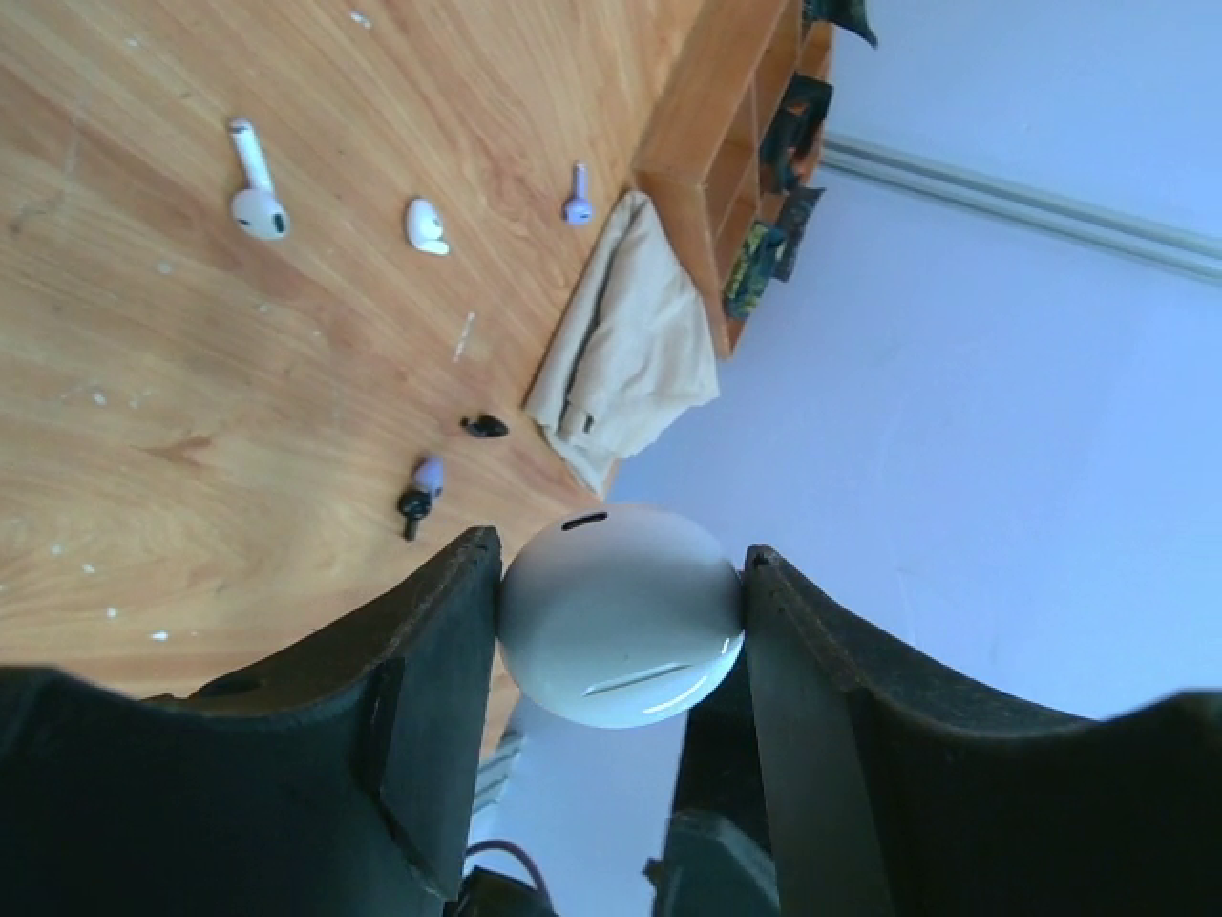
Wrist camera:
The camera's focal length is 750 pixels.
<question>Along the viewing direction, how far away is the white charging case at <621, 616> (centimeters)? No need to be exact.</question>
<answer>About 14 cm.</answer>
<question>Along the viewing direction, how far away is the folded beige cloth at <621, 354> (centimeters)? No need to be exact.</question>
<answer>About 51 cm.</answer>
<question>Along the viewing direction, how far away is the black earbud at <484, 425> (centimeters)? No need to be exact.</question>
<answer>About 42 cm.</answer>
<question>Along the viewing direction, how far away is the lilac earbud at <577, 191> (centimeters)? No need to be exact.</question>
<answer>About 42 cm.</answer>
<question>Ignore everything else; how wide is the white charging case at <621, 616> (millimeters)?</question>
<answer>46 mm or so.</answer>
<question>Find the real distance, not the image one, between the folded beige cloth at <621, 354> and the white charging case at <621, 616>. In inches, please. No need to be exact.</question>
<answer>Roughly 15 in in a straight line.</answer>
